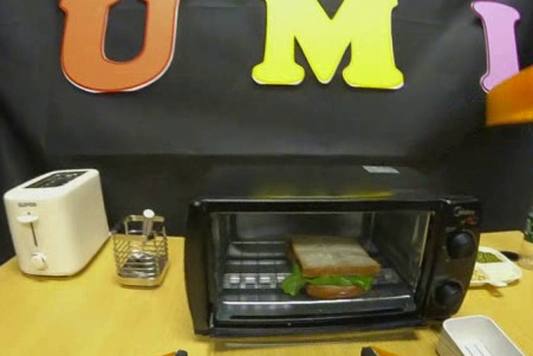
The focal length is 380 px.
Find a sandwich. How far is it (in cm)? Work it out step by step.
Position in the image: (335, 271)
Edges: (293, 265), (378, 270)
Size in the image = √((378 − 293)² + (270 − 265)²) = 85 px
Physical size ≈ 10.0 cm
Distance from the camera = focal length × physical size / size in the image = 380 × 10.0 / 85 = 44.7 cm
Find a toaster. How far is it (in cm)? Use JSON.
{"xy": [56, 206], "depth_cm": 47.6}
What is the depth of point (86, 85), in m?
0.684
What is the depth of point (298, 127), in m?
0.754
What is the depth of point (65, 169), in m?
0.713
